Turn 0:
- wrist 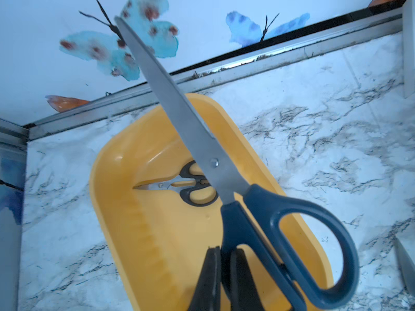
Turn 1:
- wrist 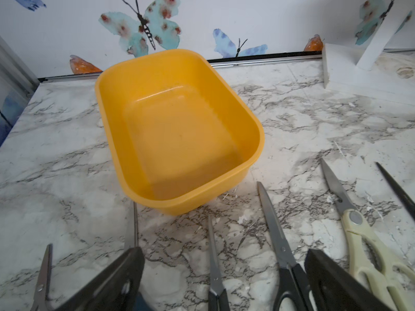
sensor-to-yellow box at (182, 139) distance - 11.1 inches.
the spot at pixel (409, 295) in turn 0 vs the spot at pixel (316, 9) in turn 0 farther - The spot at pixel (316, 9) in turn 0.
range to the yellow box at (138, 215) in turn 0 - 9.1 inches.
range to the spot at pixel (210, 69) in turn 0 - 11.7 inches.
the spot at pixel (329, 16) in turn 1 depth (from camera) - 15.0 inches.
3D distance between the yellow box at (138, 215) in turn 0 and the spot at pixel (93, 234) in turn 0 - 3.0 inches.
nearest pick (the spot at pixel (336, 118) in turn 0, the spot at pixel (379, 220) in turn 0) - The spot at pixel (379, 220) in turn 0.
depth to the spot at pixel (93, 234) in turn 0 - 9.9 inches.
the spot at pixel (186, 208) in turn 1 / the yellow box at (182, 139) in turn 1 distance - 4.6 inches.
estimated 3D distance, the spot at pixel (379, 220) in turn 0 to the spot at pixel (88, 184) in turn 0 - 15.2 inches.
